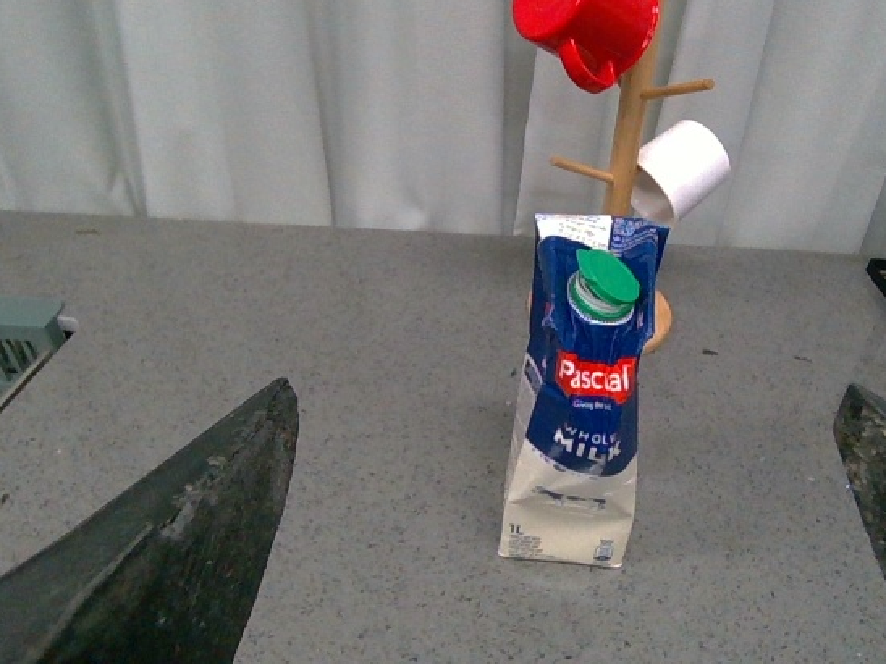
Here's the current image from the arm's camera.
The separation between the fingertips and the cup located at (584, 8) measures 339 mm.
